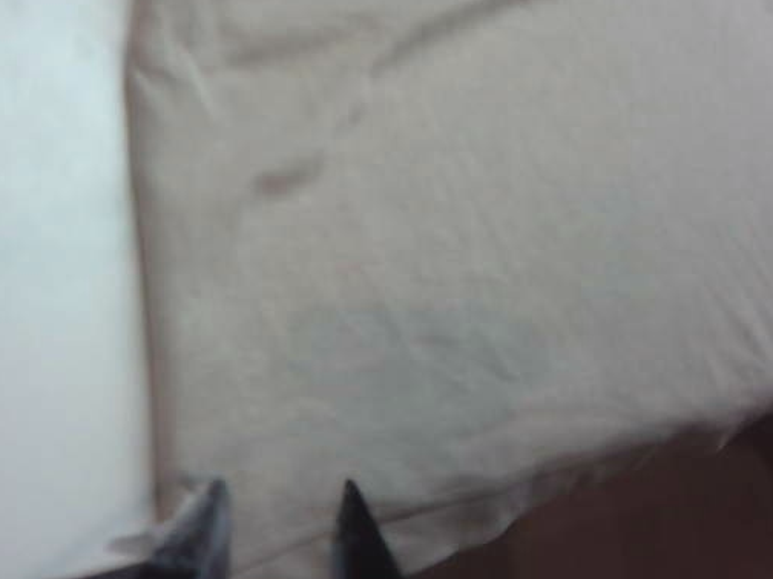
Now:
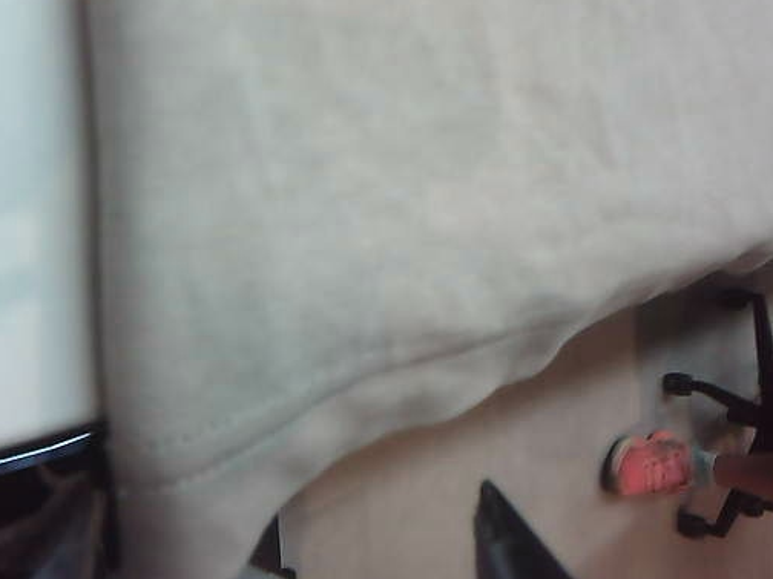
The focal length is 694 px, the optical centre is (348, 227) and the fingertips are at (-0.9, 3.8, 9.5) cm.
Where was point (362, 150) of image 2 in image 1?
[309, 391]
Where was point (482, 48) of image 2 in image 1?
[388, 320]
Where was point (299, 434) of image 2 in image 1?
[280, 567]
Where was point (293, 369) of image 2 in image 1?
[271, 526]
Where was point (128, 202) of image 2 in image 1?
[169, 434]
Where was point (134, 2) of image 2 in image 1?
[171, 337]
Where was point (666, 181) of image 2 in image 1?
[562, 385]
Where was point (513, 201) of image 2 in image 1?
[426, 412]
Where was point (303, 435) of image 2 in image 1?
[282, 568]
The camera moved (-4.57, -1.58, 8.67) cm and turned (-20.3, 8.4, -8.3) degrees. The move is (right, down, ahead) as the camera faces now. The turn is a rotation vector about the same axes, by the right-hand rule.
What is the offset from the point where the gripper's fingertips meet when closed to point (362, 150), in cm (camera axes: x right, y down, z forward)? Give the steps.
Match in image 1: (309, 391)
Lens distortion: small
Corrected for the turn = (309, 391) rotated by (20.3, -8.4, 8.3) degrees = (201, 128)
Shift in x = 201 - 362 = -161 px
Pixels from centre = 201 - 348 = -147 px
Depth = (focal length × move right - pixels from centre × move ahead) / shift = (694 × (-4.57) - (-147) × 8.67) / (-161) = (-3171.58 - (-1274.49)) / (-161) = -1897.09 / (-161) = 11.8 cm
Right of the camera = (x - centre x) × depth / focal length = (362 - 348) × 11.8 / 694 = 0.2 cm
Down from the camera = (y - centre y) × depth / focal length = (150 - 227) × 11.8 / 694 = -1.3 cm
From the fingertips = (right, down, depth) - fingertips = (0.2, -1.3, 11.8) - (-0.9, 3.8, 9.5) = (1.1, -5.1, 2.3) cm
If I closed now, would that point be between the fingertips? no
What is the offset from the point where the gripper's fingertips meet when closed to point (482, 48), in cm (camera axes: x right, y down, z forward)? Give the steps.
Match in image 1: (388, 320)
Lens distortion: small
Corrected for the turn = (388, 320) rotated by (20.3, -8.4, 8.3) degrees = (289, 69)
Shift in x = 289 - 482 = -193 px
Pixels from centre = 289 - 348 = -59 px
Depth = (focal length × move right - pixels from centre × move ahead) / shift = (694 × (-4.57) - (-59) × 8.67) / (-193) = (-3171.58 - (-511.53)) / (-193) = -2660.05 / (-193) = 13.8 cm
Right of the camera = (x - centre x) × depth / focal length = (482 - 348) × 13.8 / 694 = 2.7 cm
Down from the camera = (y - centre y) × depth / focal length = (48 - 227) × 13.8 / 694 = -3.6 cm
From the fingertips = (right, down, depth) - fingertips = (2.7, -3.6, 13.8) - (-0.9, 3.8, 9.5) = (3.6, -7.4, 4.3) cm
If I closed now, would that point be between the fingertips? no
